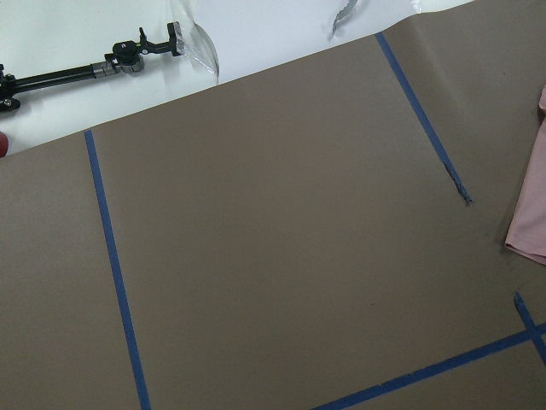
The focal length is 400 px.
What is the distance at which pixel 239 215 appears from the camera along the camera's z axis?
46.6 centimetres

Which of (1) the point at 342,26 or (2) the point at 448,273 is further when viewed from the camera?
(1) the point at 342,26

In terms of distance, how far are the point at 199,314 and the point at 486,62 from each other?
0.470 m

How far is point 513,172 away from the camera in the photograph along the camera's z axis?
18.08 inches

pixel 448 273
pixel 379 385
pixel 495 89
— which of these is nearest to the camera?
pixel 379 385

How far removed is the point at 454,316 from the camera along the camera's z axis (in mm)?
417

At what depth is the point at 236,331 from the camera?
1.402 feet

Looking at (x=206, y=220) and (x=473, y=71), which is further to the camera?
(x=473, y=71)

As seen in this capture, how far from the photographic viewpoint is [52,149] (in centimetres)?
50.8

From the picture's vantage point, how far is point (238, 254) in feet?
1.484

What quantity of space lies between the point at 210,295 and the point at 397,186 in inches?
9.79

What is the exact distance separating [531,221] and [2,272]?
0.608 m

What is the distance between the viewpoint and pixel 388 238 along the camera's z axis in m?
0.446

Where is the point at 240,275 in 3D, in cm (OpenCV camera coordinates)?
(-3.7, 7.6, 44.5)

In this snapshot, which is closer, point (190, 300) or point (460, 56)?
point (190, 300)

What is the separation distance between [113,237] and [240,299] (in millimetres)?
169

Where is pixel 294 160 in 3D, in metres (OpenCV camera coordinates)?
(0.026, -0.057, 0.482)

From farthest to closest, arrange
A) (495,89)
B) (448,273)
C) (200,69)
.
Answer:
(200,69)
(495,89)
(448,273)

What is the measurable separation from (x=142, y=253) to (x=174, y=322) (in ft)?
0.289

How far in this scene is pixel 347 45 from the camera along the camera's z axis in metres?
0.525

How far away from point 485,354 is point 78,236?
18.37 inches

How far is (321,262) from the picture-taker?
0.443 meters

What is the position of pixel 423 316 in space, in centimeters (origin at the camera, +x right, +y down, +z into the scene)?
(15.9, 11.5, 41.9)
